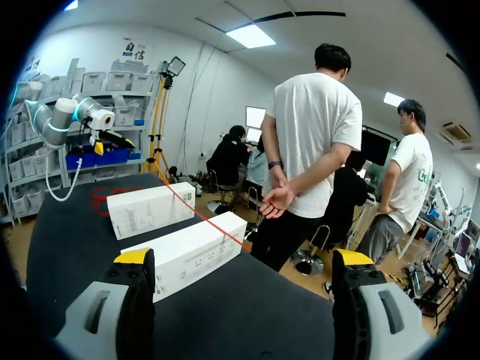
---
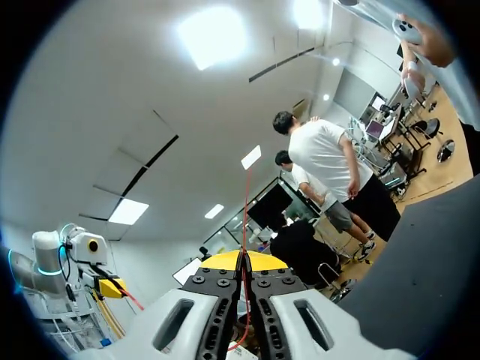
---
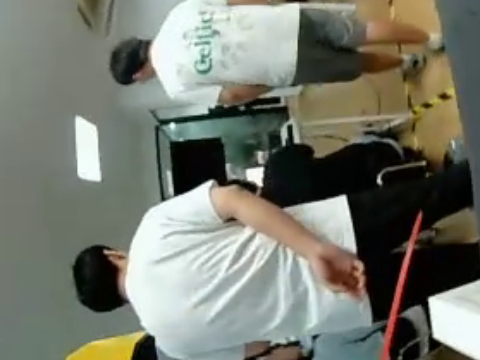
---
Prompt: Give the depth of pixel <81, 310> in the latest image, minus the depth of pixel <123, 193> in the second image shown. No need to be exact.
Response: 1.1 meters

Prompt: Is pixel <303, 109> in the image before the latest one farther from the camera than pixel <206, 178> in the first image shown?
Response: Yes

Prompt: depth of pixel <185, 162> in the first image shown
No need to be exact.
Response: About 2.7 meters

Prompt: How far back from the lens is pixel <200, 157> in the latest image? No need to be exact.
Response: About 2.2 meters

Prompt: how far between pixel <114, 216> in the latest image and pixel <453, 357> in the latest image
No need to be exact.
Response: About 3.7 meters

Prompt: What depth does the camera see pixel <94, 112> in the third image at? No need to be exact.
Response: About 3.7 meters

